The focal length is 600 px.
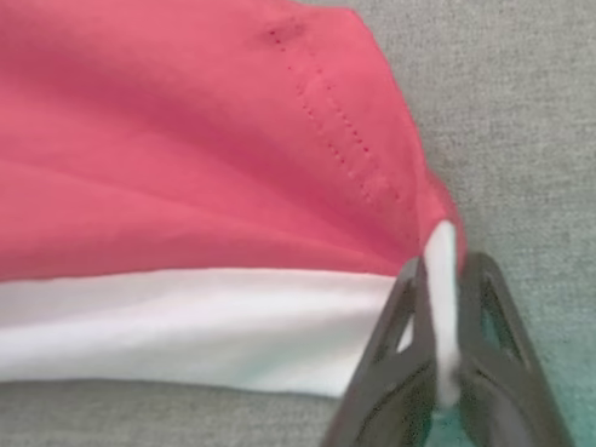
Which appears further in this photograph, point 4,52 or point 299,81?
point 4,52

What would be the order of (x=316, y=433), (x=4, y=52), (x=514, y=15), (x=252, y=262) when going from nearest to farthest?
(x=316, y=433) < (x=252, y=262) < (x=514, y=15) < (x=4, y=52)

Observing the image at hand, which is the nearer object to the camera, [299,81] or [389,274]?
[389,274]

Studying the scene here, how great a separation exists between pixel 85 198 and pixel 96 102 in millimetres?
32

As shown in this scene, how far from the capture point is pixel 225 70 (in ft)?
0.464

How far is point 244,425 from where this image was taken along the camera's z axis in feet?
0.348

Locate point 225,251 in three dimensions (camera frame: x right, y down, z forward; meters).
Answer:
(-0.014, 0.006, 0.124)

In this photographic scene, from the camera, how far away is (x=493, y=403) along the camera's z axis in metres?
0.068

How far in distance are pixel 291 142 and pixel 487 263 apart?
0.169 ft

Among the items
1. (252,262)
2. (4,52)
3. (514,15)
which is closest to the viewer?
(252,262)

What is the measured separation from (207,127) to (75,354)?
0.174 feet

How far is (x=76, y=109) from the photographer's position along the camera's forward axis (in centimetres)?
16.7

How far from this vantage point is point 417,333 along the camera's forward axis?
0.081 m

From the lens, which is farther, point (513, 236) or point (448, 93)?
point (448, 93)

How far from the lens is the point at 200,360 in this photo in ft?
0.379

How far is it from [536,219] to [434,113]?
3.8cm

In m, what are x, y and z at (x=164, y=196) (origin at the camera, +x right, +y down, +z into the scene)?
(-0.028, -0.006, 0.139)

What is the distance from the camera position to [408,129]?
0.377 feet

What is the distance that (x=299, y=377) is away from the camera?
10.7 centimetres

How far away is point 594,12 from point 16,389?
0.150 metres

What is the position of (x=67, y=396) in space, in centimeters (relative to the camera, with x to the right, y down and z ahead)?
(-4.3, 3.3, 12.6)

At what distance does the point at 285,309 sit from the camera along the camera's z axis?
4.38 inches

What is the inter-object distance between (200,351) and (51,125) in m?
0.082
